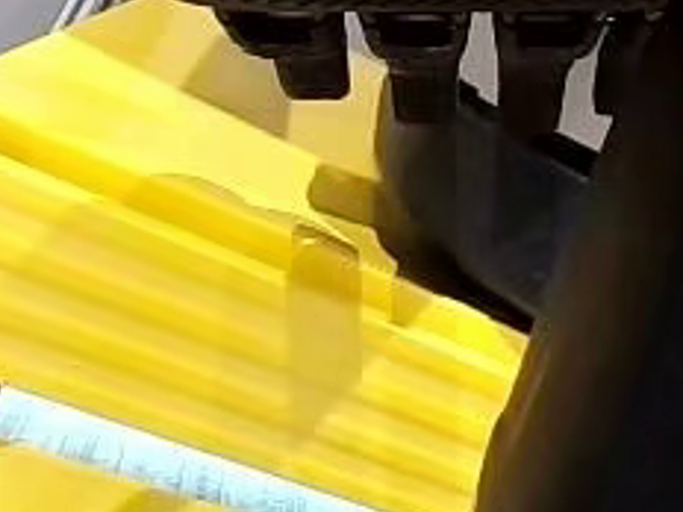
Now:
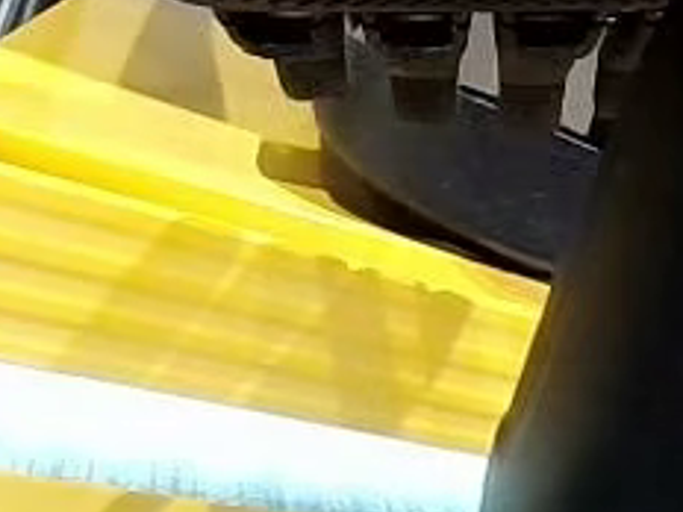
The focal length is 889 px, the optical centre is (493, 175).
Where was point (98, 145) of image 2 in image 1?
[127, 160]
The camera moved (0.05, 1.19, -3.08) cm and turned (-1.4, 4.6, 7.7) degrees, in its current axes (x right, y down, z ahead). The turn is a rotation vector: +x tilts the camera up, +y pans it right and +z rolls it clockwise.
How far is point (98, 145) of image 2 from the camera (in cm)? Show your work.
In image 1: (127, 160)
Lens distortion: small
Without the rotation = (127, 160) rotated by (1.4, -4.6, -7.7) degrees = (41, 193)
Shift in x = 41 - 98 = -57 px
Pixels from centre = 41 - 493 = -452 px
Depth = (focal length * move right - pixels from centre * move ahead) / shift = (889 * 0.05 - (-452) * (-3.08)) / (-57) = (44.45 - 1392.16) / (-57) = -1347.71 / (-57) = 23.6 cm
